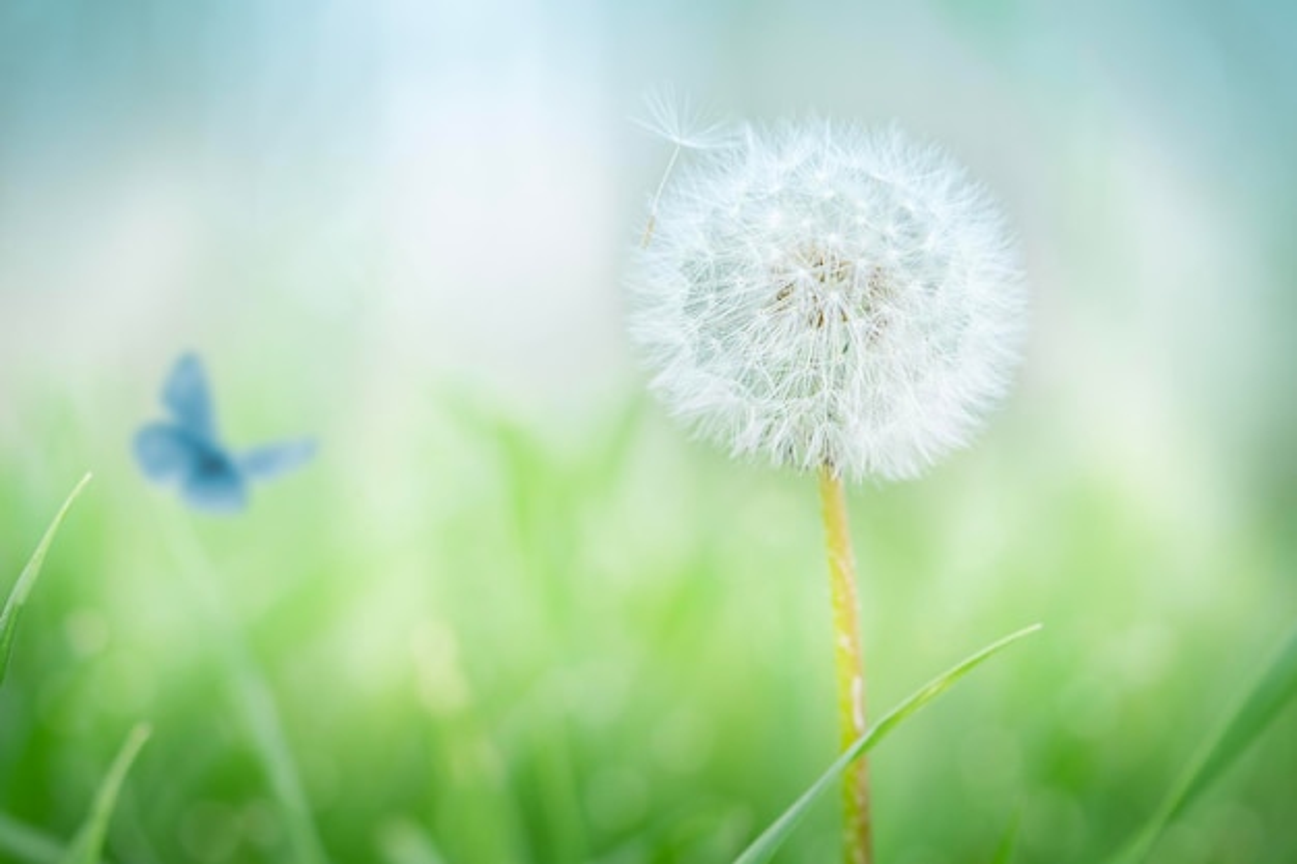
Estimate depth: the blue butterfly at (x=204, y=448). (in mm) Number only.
345
